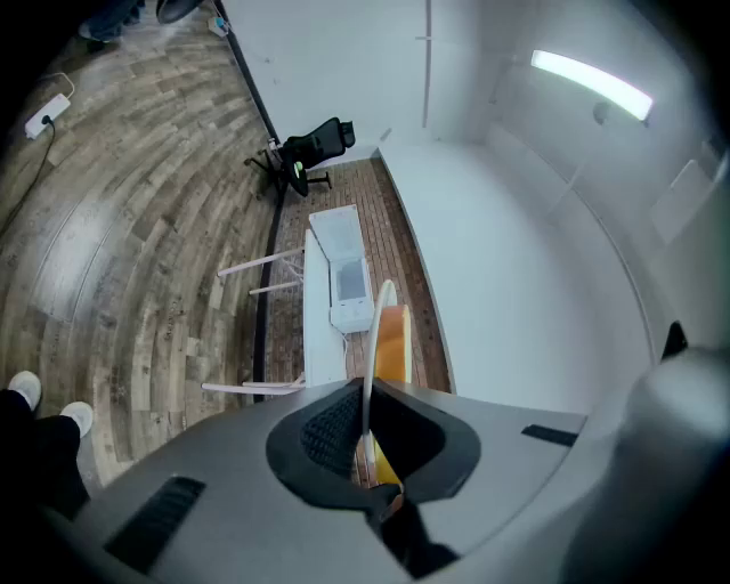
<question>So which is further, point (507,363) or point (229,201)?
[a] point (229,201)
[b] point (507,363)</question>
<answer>[a] point (229,201)</answer>
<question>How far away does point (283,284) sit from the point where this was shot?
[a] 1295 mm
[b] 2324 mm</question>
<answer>[a] 1295 mm</answer>
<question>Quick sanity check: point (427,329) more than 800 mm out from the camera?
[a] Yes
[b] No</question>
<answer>[a] Yes</answer>
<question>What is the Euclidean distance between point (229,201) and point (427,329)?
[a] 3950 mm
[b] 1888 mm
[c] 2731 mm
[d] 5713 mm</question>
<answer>[b] 1888 mm</answer>
